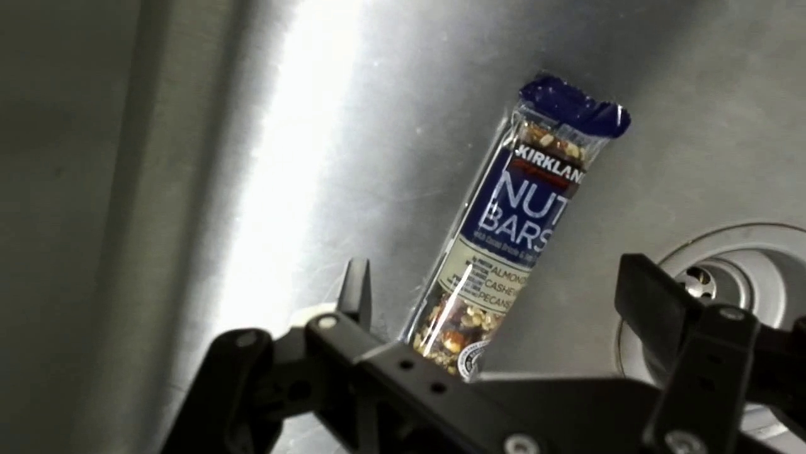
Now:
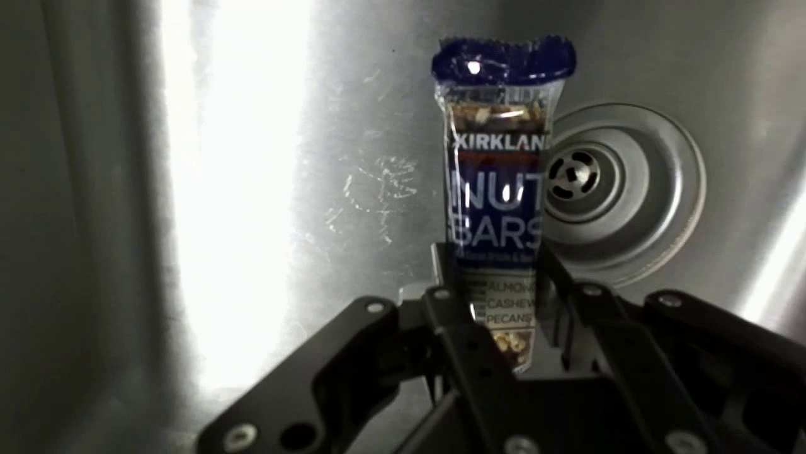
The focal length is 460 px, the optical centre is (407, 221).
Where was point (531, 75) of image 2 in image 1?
moved
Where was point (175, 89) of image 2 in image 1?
[270, 106]
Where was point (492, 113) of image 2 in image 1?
moved
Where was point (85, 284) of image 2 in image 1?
[86, 330]
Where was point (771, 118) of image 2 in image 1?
out of view
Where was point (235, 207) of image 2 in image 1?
[300, 262]
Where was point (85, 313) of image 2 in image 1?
[75, 369]
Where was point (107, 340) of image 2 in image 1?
[90, 405]
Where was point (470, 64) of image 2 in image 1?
moved
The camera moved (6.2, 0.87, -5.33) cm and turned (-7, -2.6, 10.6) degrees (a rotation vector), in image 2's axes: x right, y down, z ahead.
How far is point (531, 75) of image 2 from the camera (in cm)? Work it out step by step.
Same point in image 1: it moved, so can't triangulate
Estimated depth: about 13.4 cm
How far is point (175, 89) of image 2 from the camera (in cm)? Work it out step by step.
Same point in image 1: (270, 106)
Lens distortion: small
With the camera's turn undone = (270, 106) rotated by (7, 2.6, -10.6) degrees = (264, 73)
Shift in x = 264 - 175 = 89 px
Pixels from centre = 264 - 407 = -143 px
Depth = (focal length * move right - pixels from centre * move ahead) / shift = (460 * 6.2 - (-143) * (-5.33)) / 89 = (2852 - 762.19) / 89 = 2089.81 / 89 = 23.5 cm
